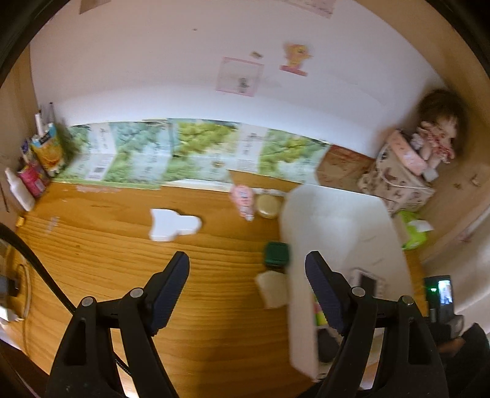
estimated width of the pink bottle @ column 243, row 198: 4 centimetres
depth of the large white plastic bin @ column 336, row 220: 39 centimetres
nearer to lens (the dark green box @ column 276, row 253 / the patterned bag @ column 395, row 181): The dark green box
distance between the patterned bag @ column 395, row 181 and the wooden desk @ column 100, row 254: 63 centimetres
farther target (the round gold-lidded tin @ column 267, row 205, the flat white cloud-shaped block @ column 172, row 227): The round gold-lidded tin
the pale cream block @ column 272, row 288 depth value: 26 centimetres
